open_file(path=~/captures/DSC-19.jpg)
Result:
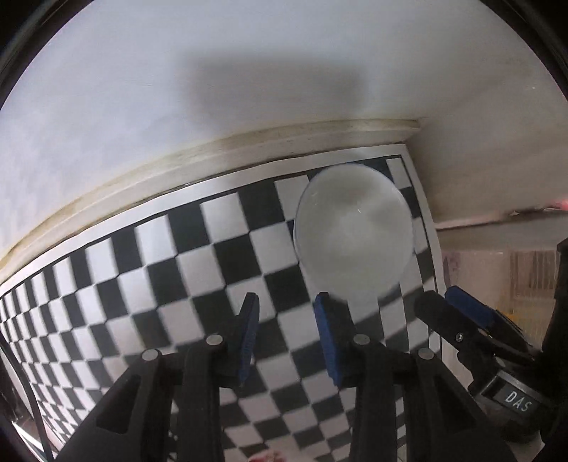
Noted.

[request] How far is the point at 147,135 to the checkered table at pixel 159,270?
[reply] 130 mm
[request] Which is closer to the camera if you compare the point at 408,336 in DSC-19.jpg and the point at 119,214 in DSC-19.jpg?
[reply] the point at 119,214 in DSC-19.jpg
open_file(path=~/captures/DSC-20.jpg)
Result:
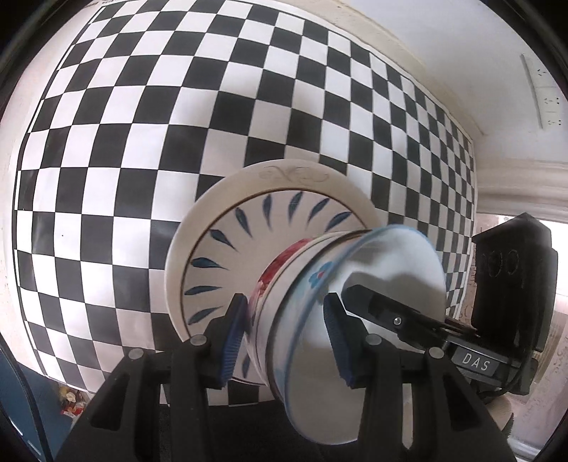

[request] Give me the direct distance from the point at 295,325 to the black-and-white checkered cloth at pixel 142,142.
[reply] 183 mm
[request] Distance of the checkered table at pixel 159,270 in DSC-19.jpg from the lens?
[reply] 193 mm
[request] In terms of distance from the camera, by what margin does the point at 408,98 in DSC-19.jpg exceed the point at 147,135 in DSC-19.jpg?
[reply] 37 mm
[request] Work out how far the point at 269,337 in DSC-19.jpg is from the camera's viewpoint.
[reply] 212 mm
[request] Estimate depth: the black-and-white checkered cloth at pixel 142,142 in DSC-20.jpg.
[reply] 142 mm
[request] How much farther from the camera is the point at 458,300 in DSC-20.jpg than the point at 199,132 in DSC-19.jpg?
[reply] 246 mm
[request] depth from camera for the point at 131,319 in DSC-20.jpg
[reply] 155 mm
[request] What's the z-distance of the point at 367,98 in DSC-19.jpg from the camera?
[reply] 171 mm
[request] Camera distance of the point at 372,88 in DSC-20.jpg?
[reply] 225 mm
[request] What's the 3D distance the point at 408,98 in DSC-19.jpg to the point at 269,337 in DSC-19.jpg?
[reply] 300 mm
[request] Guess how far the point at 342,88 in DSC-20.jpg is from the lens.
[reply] 208 mm
